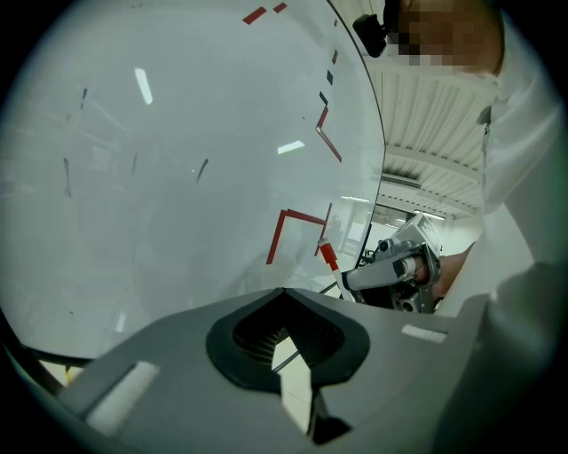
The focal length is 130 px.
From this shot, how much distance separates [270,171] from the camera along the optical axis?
0.147m

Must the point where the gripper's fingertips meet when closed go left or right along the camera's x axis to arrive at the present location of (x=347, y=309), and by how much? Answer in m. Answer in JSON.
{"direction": "right", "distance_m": 0.031}

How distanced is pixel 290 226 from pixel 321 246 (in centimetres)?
5.8

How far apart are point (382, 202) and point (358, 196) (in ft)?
14.310

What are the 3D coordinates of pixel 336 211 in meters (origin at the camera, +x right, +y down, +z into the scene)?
(0.128, -0.035, 0.317)

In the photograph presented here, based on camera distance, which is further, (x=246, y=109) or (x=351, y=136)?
(x=351, y=136)

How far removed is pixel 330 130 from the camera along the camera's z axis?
21.3 cm

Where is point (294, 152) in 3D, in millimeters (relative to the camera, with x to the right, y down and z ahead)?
(12, -98, 165)

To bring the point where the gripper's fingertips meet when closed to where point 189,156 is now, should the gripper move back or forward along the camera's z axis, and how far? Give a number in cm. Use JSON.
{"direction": "back", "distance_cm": 2.4}

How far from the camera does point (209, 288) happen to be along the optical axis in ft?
0.420

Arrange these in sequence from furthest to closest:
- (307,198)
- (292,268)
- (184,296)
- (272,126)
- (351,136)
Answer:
(351,136)
(292,268)
(307,198)
(272,126)
(184,296)

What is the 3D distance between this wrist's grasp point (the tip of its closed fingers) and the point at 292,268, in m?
0.132

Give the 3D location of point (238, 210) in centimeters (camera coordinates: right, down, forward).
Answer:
(-4.8, -1.6, 13.3)

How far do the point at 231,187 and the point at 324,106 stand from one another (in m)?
0.218

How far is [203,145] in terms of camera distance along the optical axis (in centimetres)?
9.0

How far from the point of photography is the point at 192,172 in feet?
0.299

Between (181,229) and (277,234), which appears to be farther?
(277,234)

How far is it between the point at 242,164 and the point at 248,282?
5.71 inches

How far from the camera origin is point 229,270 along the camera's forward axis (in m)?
0.142

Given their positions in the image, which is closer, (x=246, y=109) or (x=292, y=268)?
(x=246, y=109)

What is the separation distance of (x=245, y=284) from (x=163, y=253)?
0.349 feet

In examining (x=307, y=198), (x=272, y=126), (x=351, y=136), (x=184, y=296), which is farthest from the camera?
(x=351, y=136)

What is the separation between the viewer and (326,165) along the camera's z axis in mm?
229

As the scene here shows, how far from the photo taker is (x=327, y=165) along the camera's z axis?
0.232 meters

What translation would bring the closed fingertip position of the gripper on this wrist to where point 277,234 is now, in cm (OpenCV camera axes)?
(-1.9, -4.1, 7.5)

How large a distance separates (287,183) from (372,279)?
161mm

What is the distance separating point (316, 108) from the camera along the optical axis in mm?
170
